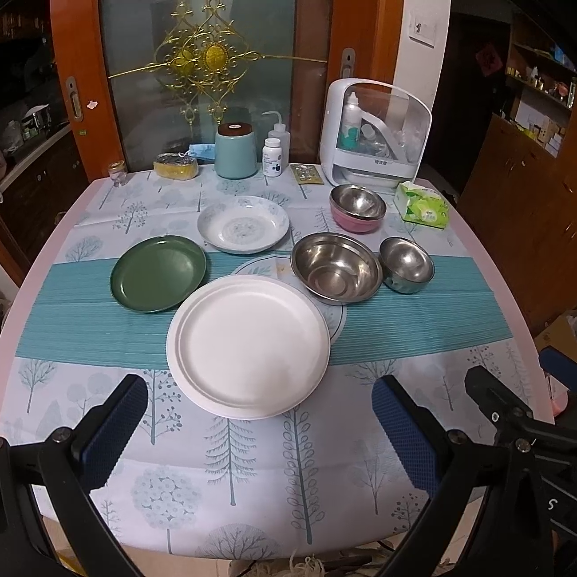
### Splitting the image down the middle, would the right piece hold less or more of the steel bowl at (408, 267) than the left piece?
more

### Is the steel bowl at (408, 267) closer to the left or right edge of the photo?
right

